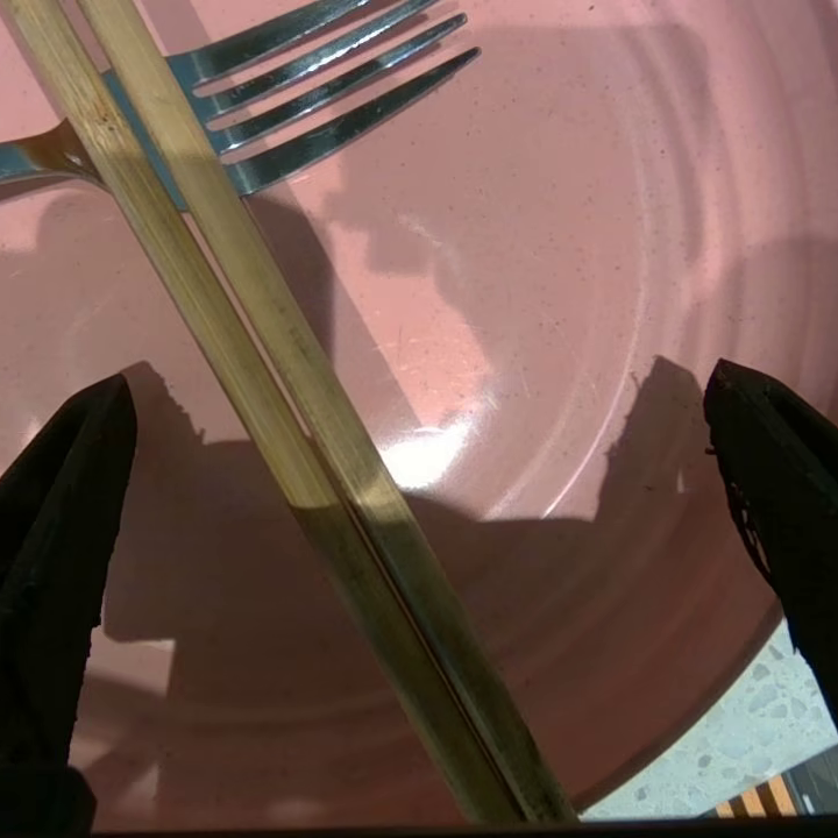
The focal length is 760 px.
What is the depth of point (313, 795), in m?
0.106
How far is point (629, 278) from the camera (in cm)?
14.5
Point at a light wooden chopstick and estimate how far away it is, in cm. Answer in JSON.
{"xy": [357, 522], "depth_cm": 9.4}
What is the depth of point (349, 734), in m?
0.131
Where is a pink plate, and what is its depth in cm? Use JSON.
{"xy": [606, 222], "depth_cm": 14.6}
